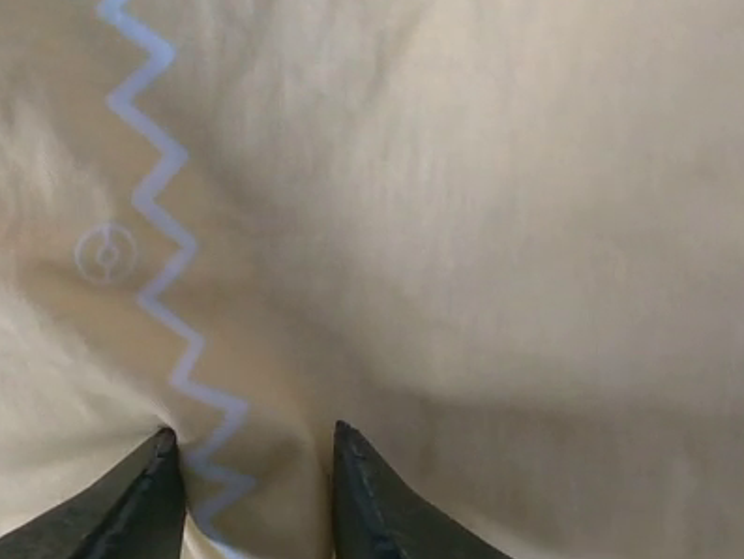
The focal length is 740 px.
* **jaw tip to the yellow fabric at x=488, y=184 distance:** 6.7 cm
